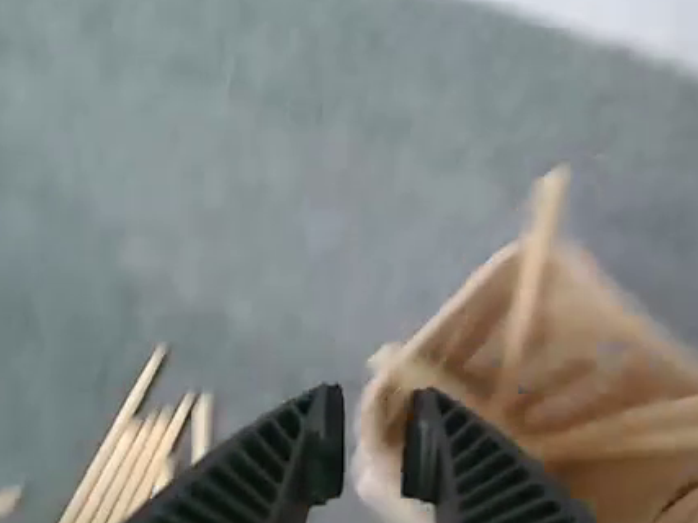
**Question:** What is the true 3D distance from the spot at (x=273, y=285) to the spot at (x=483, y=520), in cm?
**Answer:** The distance is about 25.4 cm.

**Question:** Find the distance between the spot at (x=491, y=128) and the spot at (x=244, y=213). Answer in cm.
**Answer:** Roughly 13.2 cm.

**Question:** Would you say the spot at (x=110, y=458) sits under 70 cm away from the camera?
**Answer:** Yep

